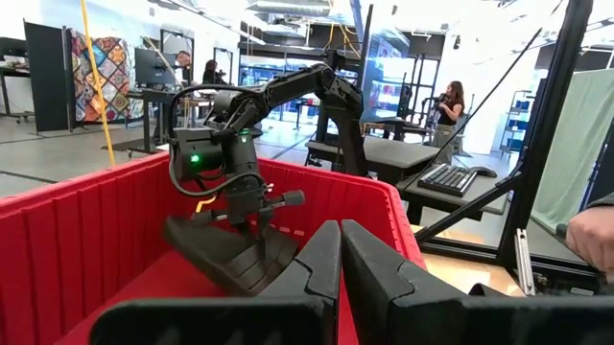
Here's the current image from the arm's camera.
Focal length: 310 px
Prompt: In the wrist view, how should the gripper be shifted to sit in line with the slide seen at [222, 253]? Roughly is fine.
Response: left 14 centimeters; down 22 centimeters

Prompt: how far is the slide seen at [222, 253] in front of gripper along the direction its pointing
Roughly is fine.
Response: approx. 30 centimeters

